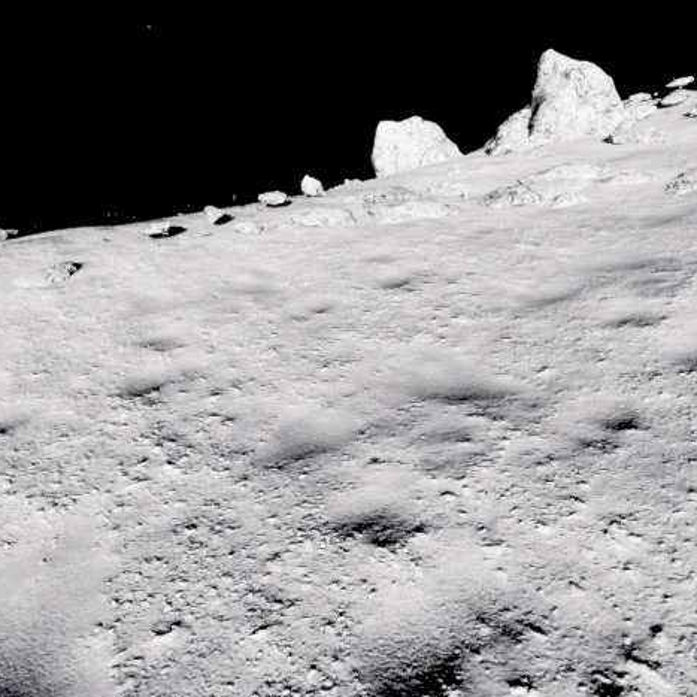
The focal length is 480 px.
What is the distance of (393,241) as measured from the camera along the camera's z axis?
9324 mm

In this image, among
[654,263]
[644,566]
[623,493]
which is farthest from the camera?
[654,263]

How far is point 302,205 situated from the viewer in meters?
12.8

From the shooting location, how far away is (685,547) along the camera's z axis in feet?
9.58

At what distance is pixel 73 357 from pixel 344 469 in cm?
418

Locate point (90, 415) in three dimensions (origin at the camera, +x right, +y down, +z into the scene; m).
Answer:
(-2.75, 0.71, 4.96)

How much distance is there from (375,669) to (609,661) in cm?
114

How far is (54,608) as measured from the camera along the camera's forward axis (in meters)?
2.99

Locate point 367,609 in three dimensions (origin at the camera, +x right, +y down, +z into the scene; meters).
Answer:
(0.11, 1.51, 2.78)

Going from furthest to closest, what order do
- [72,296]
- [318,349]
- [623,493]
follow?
[72,296] > [318,349] > [623,493]

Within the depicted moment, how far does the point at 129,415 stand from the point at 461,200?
9410 millimetres

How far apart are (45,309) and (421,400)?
620cm

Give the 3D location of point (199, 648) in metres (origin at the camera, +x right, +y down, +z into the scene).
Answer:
(-0.85, 1.70, 2.67)

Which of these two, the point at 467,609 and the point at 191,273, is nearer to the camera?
the point at 467,609

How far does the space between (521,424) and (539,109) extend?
13514mm

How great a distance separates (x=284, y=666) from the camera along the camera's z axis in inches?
99.7

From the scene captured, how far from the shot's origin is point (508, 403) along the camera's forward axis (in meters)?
4.61

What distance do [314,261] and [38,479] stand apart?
19.0 ft

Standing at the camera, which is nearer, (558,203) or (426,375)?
(426,375)

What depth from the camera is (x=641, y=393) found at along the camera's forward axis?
176 inches

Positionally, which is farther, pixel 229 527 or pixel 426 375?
pixel 426 375

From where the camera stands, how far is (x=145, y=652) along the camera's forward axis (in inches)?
105

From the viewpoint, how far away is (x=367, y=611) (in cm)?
277
